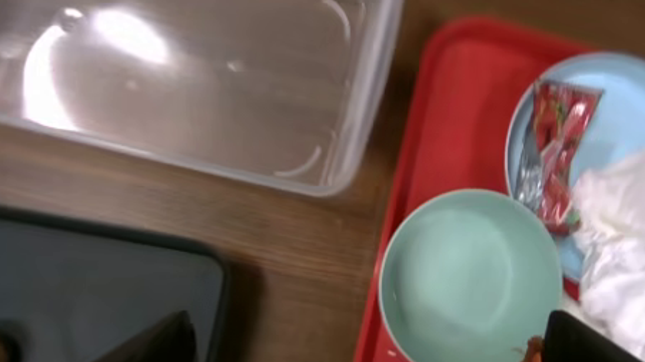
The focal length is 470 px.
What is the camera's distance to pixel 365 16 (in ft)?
1.185

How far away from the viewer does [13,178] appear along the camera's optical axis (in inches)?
13.11

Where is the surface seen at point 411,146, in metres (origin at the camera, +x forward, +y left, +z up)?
(0.341, -0.067, 0.026)

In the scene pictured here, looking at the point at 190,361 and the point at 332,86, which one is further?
the point at 332,86

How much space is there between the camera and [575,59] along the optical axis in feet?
1.108

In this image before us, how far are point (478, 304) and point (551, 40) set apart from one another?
8.40 inches

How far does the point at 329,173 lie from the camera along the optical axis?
0.340 meters

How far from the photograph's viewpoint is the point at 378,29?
27.4 centimetres

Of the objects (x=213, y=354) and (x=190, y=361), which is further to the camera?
(x=213, y=354)

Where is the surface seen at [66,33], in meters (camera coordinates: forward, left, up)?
(0.350, 0.182, 0.106)

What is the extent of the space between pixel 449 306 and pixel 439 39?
200mm

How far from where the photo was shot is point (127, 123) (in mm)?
342

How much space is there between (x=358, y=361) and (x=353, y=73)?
20.7 centimetres

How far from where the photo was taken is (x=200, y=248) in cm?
32.9

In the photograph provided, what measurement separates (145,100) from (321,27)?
140 mm

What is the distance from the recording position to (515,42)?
35.5 centimetres

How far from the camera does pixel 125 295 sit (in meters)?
0.322

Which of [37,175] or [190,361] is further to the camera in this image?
[37,175]

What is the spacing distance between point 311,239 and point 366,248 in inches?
1.59

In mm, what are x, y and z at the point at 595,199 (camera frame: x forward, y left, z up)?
(310, -194, -13)

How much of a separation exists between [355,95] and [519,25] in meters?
0.155
